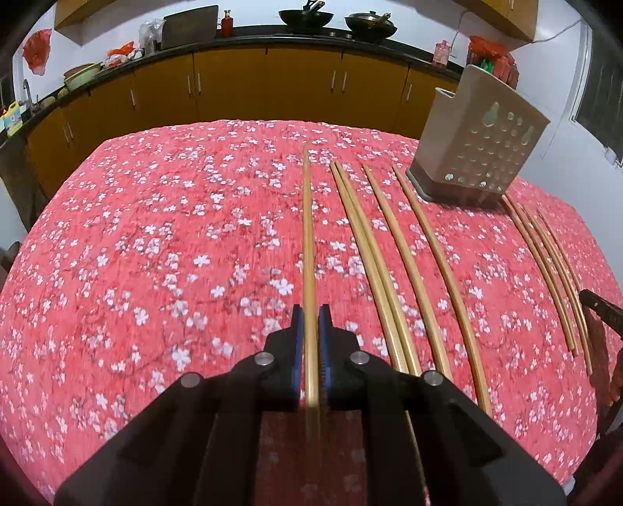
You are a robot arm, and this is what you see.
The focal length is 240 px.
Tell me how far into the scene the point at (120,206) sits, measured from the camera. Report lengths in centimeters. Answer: In this image, the depth of the point at (120,206) is roughly 16.9 cm.
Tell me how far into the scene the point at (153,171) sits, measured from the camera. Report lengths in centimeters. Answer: In this image, the depth of the point at (153,171) is roughly 20.4 cm.
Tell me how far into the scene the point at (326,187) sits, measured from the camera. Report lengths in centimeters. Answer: In this image, the depth of the point at (326,187) is roughly 20.6 cm.
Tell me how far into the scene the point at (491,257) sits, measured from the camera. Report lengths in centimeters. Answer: In this image, the depth of the point at (491,257) is roughly 17.6 cm.
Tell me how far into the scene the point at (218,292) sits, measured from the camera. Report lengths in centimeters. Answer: In this image, the depth of the point at (218,292) is roughly 13.2 cm.
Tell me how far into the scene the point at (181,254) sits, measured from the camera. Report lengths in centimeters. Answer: In this image, the depth of the point at (181,254) is roughly 14.6 cm.
